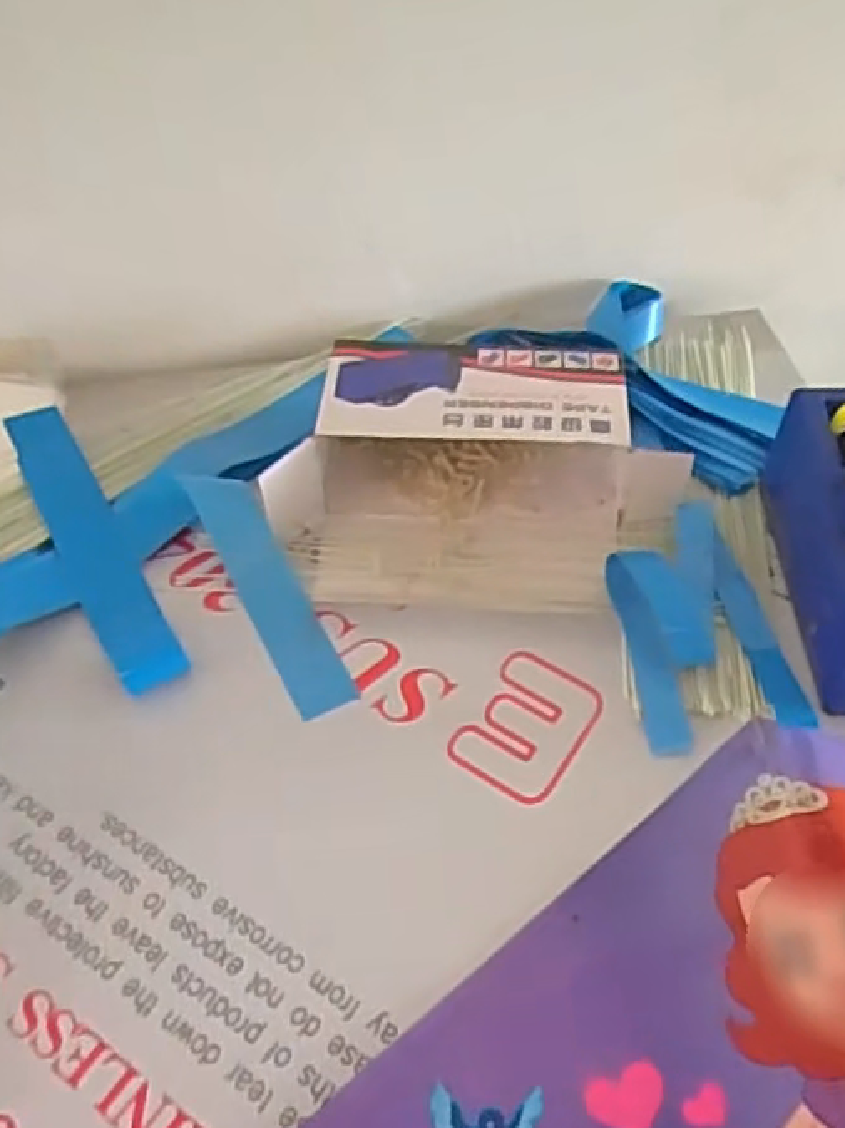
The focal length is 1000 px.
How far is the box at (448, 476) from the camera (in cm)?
69.4
